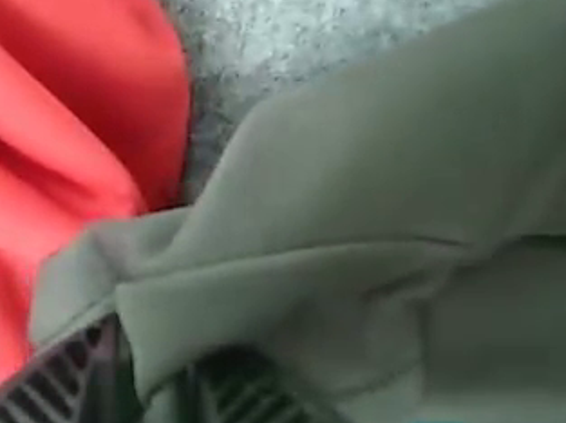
(1) Please verify whether the lens is less than 200 millimeters from the spot at (58, 364). Format: JSON
Solution: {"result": true}
(2) Determine whether the spot at (324, 226) or the spot at (547, 320) is closer to the camera. Format: JSON
Solution: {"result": "spot at (324, 226)"}
(3) If I drew a straight line from the spot at (541, 205) to the spot at (42, 24), how long would it be? Answer in millimetres. Format: JSON
Solution: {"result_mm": 90}
(4) Depth to the spot at (541, 205), please. Answer in millimetres. Format: JSON
Solution: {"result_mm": 146}
(5) What's the distance to the spot at (105, 82) from the camera position? Answer in millimetres. Format: JSON
Solution: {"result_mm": 144}
